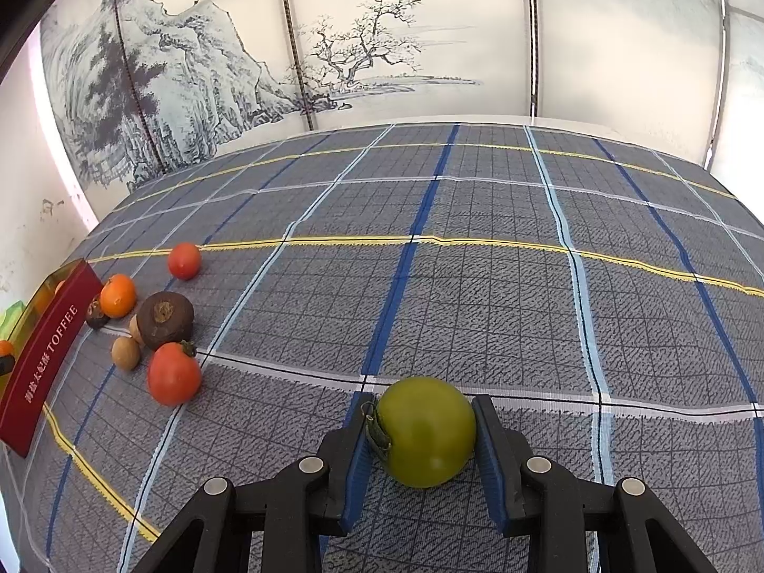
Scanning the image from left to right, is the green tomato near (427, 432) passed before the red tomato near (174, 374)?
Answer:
no
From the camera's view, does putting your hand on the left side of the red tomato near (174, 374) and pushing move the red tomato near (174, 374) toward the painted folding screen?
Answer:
yes
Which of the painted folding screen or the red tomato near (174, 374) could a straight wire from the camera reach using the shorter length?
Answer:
the red tomato
